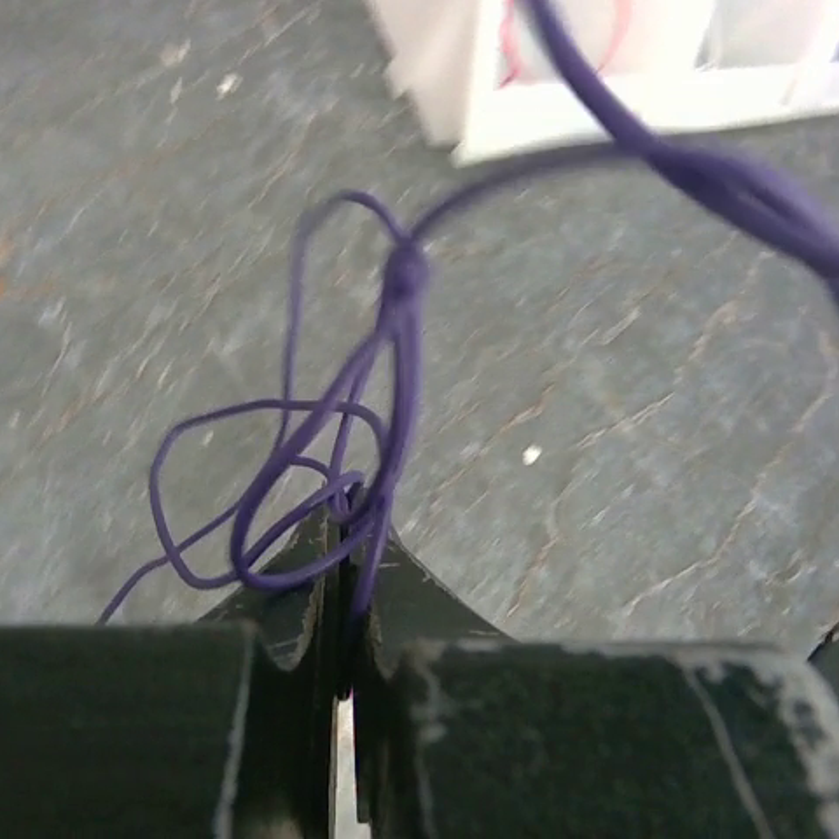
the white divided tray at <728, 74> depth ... 343 mm
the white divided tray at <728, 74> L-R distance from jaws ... right 192 mm
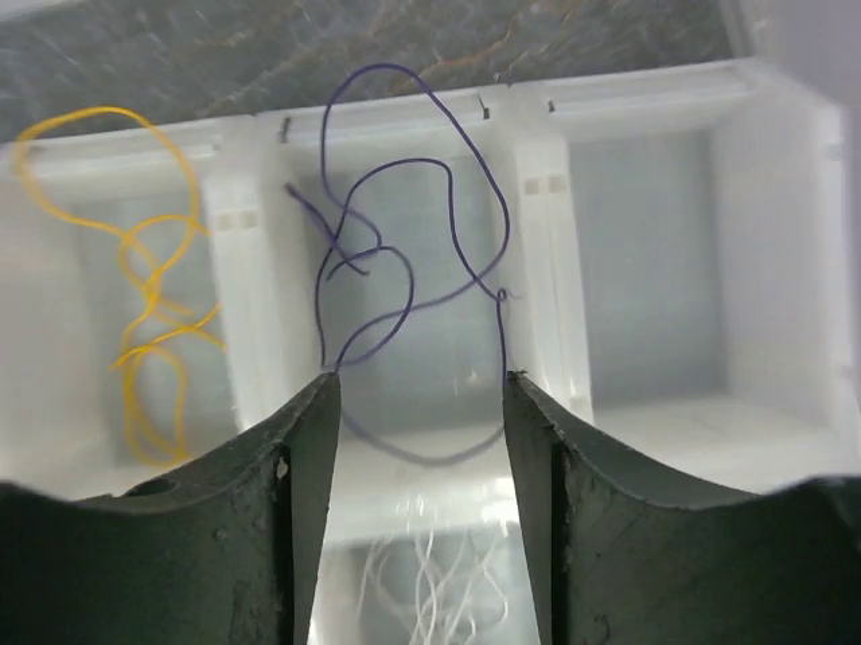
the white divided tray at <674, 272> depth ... 284 mm
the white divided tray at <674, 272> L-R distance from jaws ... right 137 mm
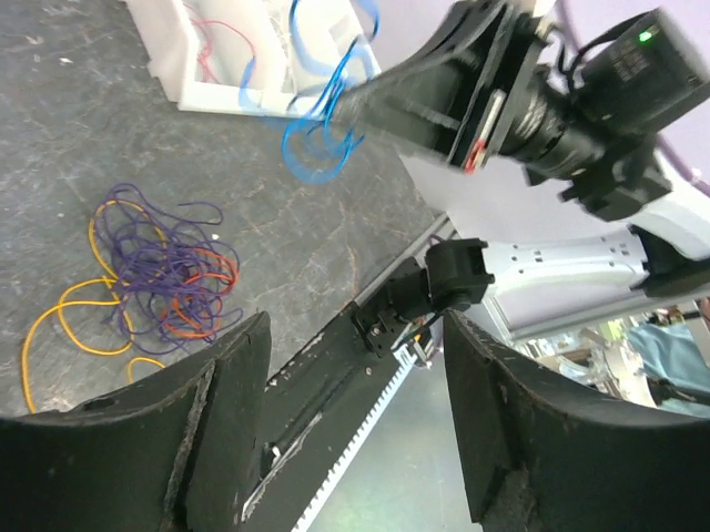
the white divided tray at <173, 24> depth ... 413 mm
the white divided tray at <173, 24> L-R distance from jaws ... left 176 mm
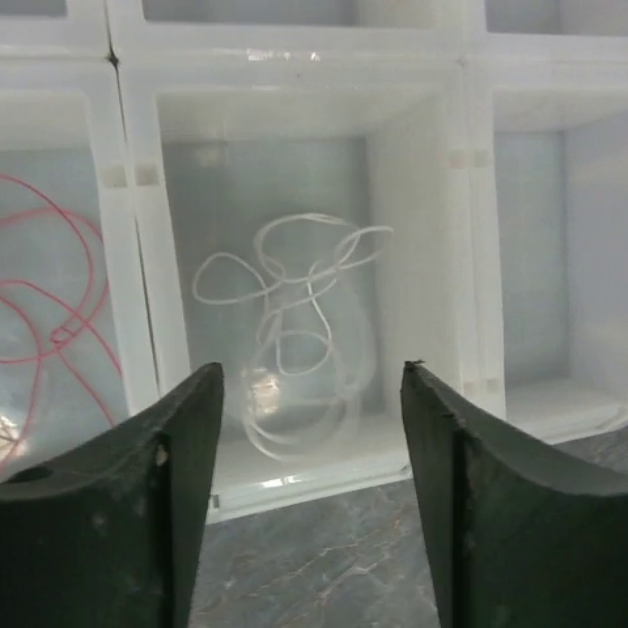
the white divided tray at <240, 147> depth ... 241 mm
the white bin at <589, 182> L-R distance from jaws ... right 152 mm
